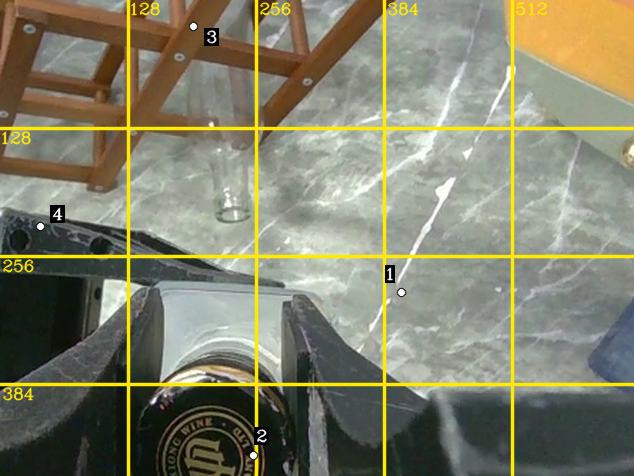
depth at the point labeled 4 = 8.2 in.
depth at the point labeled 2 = 4.2 in.
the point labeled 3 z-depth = 16.2 in.
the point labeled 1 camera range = 19.6 in.
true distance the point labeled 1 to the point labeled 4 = 13.2 in.
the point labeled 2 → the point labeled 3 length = 14.3 in.
